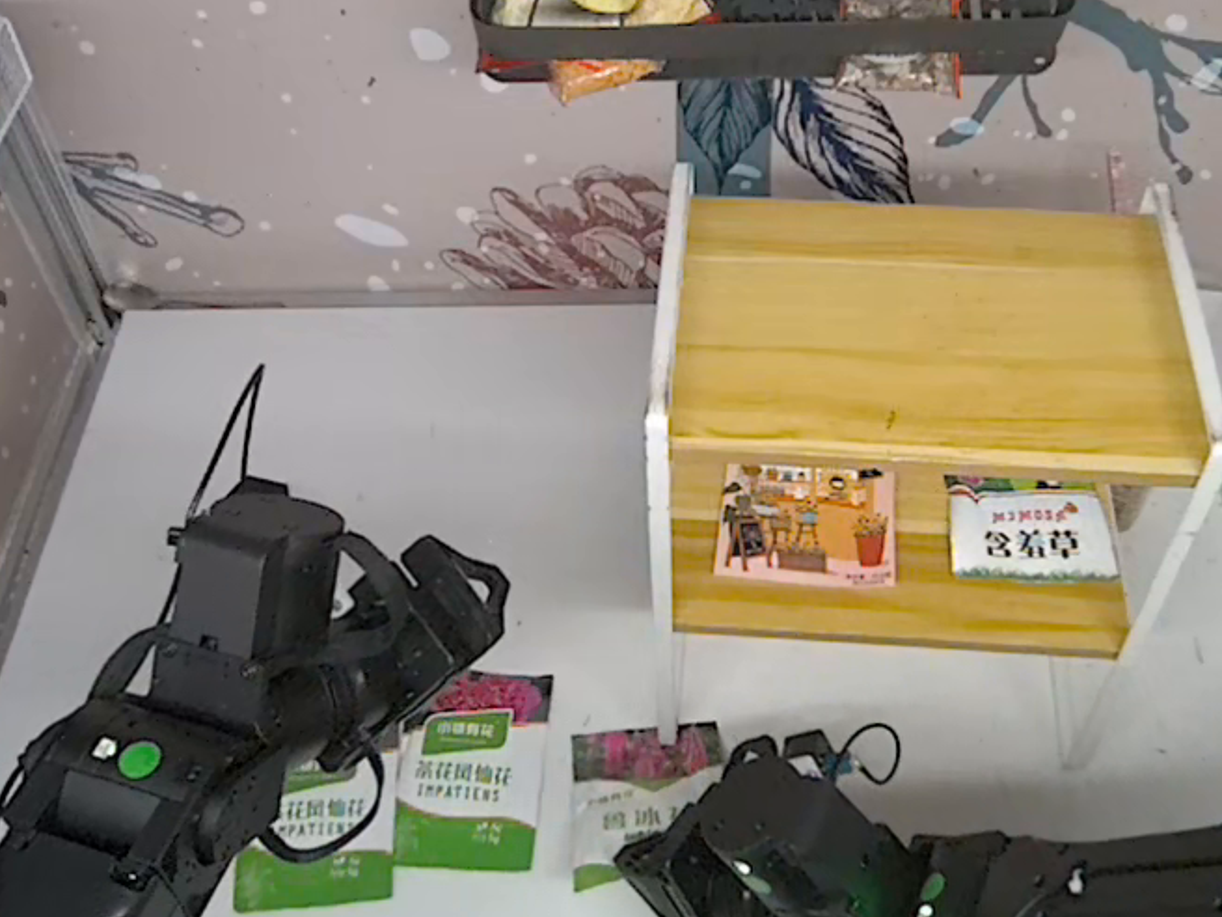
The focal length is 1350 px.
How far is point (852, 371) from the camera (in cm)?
73.6
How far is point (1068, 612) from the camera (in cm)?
84.6
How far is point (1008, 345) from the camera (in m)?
0.755
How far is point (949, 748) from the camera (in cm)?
86.1
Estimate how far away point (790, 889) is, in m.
0.664
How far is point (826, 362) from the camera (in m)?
0.736
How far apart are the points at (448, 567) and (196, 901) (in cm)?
20.5
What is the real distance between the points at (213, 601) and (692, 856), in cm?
32.7
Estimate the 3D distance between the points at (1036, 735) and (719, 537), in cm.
28.3
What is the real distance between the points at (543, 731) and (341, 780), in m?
0.141
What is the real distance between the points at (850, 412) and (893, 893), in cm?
24.4
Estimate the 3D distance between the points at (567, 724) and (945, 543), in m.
0.303
